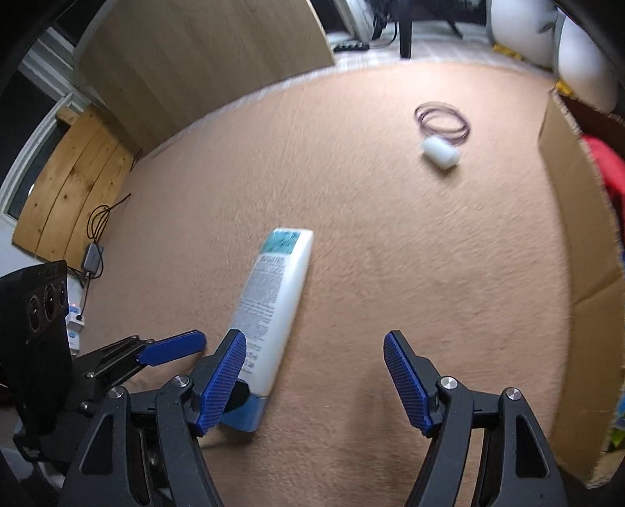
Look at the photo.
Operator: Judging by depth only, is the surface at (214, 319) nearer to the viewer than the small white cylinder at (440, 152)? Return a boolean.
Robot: false
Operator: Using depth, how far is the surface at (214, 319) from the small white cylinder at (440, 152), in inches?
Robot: Roughly 9.1 inches.
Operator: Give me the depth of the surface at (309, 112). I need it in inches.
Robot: Estimated at 9.7 inches.
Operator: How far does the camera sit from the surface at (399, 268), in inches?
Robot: 5.9 inches or so.
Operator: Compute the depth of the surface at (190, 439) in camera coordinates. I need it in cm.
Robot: 4.8 centimetres or so.
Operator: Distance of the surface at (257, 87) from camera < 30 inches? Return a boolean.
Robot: true
